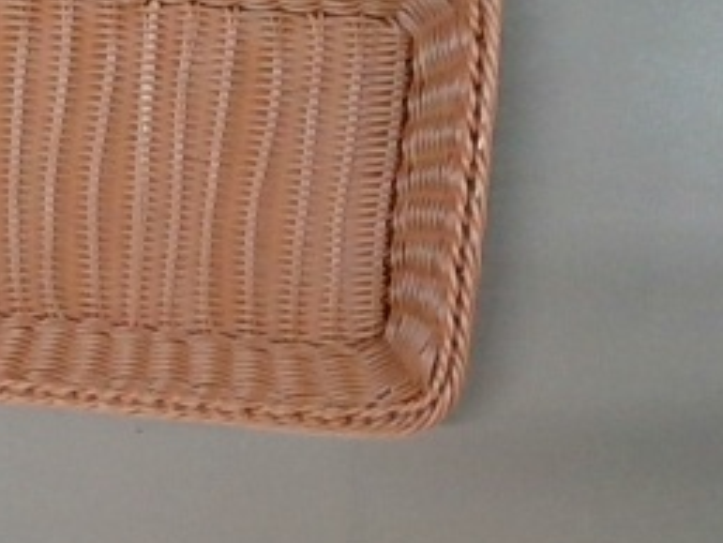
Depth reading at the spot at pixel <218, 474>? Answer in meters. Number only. 0.604
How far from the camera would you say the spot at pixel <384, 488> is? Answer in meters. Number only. 0.611
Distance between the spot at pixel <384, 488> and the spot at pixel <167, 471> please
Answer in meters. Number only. 0.123
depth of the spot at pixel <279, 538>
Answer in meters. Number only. 0.610
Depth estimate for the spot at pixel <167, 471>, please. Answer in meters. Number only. 0.602
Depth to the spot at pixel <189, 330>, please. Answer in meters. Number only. 0.596
